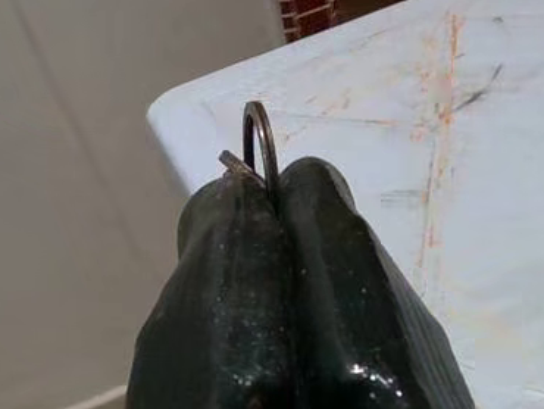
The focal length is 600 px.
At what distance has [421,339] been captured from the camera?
0.210 ft

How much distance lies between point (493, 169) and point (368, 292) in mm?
210

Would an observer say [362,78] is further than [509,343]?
Yes

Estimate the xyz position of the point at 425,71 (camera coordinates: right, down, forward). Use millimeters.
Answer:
(80, -70, 314)

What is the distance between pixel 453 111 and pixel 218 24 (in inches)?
21.81

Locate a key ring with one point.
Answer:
(260, 141)

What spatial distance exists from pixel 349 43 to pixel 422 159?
0.111 meters

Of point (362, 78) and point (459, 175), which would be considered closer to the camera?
point (459, 175)

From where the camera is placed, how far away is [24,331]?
2.869 feet

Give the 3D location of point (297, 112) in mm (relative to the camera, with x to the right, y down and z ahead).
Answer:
(13, -47, 308)

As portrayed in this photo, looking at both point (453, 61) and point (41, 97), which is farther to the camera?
point (41, 97)

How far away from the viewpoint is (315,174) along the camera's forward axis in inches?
3.51

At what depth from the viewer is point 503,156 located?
259 millimetres

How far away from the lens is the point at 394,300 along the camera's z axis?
6.6cm

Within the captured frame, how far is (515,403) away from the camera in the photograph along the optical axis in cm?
17.8

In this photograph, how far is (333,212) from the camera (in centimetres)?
7.7

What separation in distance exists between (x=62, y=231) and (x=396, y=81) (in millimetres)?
634

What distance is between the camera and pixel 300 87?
321 mm
